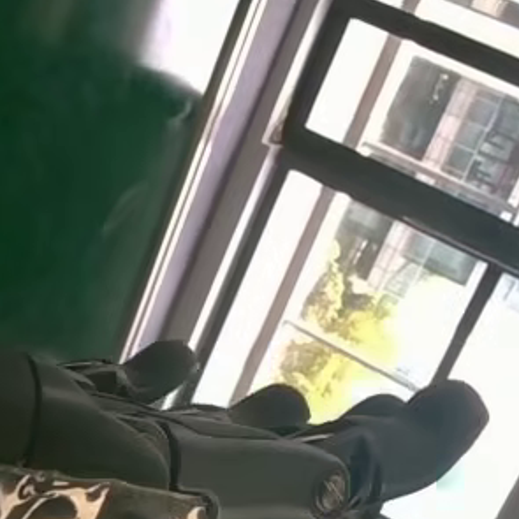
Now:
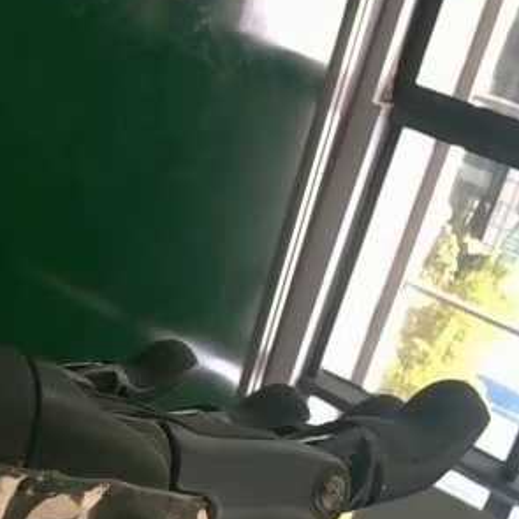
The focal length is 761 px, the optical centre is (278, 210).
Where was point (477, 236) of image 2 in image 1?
[362, 276]
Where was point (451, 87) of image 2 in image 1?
[341, 133]
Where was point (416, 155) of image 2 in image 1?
[302, 196]
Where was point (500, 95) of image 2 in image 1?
[389, 145]
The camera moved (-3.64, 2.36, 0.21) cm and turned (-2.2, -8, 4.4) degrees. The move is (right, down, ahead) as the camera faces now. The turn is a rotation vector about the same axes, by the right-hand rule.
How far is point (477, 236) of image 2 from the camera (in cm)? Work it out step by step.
Match in image 1: (362, 276)
Lens distortion: small
With the camera's turn undone = (362, 276) rotated by (2.2, 8, -4.4) degrees = (475, 237)
Shift in x = 475 − 477 = -2 px, too small to triangulate
Depth ≈ 315.2 cm
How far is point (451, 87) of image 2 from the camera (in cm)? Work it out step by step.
Match in image 1: (341, 133)
Lens distortion: small
With the camera's turn undone = (341, 133) rotated by (2.2, 8, -4.4) degrees = (443, 92)
Shift in x = 443 − 451 = -8 px, too small to triangulate
Depth ≈ 304.4 cm
